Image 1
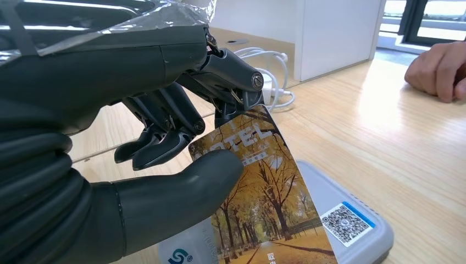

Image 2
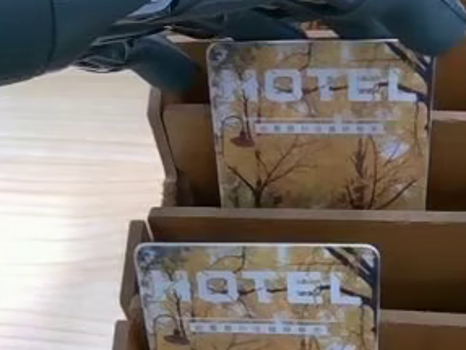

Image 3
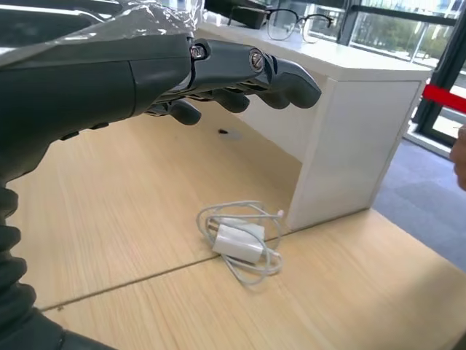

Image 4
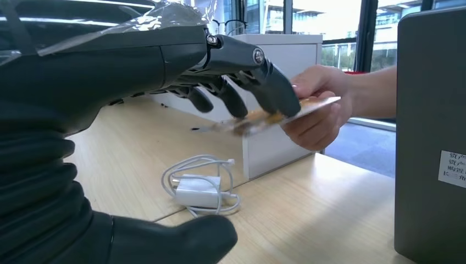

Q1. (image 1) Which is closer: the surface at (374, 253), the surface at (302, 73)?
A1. The surface at (374, 253)

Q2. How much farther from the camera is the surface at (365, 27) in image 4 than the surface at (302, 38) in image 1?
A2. 2315mm

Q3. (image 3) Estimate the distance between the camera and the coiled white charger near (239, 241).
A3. About 392mm

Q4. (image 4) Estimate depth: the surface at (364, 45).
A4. About 2719mm

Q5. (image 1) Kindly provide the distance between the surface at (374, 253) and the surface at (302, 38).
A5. About 304mm

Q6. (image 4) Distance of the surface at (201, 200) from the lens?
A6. About 336mm

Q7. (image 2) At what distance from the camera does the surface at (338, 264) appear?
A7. About 142mm

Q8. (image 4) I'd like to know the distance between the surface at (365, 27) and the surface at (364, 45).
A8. About 201mm

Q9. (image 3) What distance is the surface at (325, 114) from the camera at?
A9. About 386mm

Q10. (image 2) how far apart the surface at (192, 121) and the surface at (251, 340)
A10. About 60mm

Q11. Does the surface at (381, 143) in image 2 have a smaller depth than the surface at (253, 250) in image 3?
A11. Yep

